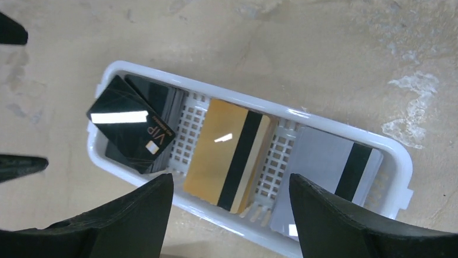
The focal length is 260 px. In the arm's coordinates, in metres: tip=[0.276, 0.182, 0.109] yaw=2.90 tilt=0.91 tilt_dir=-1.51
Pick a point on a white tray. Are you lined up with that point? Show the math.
White tray: pixel (390, 194)
Going straight down, the gripper lands at: (262, 171)
Error right in the image ≈ 0.092 m
Error up in the image ≈ -0.011 m
Image right, in the arm's axes = (cos(yaw), sin(yaw)) = (cos(2.90), sin(2.90)) = (-0.971, 0.239)
Image up, in the arm's axes = (-sin(yaw), cos(yaw)) = (-0.239, -0.971)
Move = error right * image right + error up * image up = 0.092 * (-0.971, 0.239) + (-0.011) * (-0.239, -0.971) = (-0.087, 0.033) m
Target = tip + move = (0.276, 0.182) + (-0.087, 0.033) = (0.189, 0.215) m
Length of the move = sqrt((-0.087)^2 + 0.033^2) = 0.093 m
Lined up (within 0.02 m)? 0.093 >= 0.02, so no
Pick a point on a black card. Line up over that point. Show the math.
Black card: pixel (133, 127)
Going straight down, the gripper lands at: (262, 171)
Error right in the image ≈ -0.119 m
Error up in the image ≈ 0.039 m
Image right, in the arm's axes = (cos(yaw), sin(yaw)) = (cos(2.90), sin(2.90)) = (-0.971, 0.239)
Image up, in the arm's axes = (-sin(yaw), cos(yaw)) = (-0.239, -0.971)
Move = error right * image right + error up * image up = -0.119 * (-0.971, 0.239) + 0.039 * (-0.239, -0.971) = (0.106, -0.066) m
Target = tip + move = (0.276, 0.182) + (0.106, -0.066) = (0.382, 0.116) m
Length of the move = sqrt(0.106^2 + (-0.066)^2) = 0.125 m
Lined up already (within 0.02 m)? 0.125 >= 0.02, so no
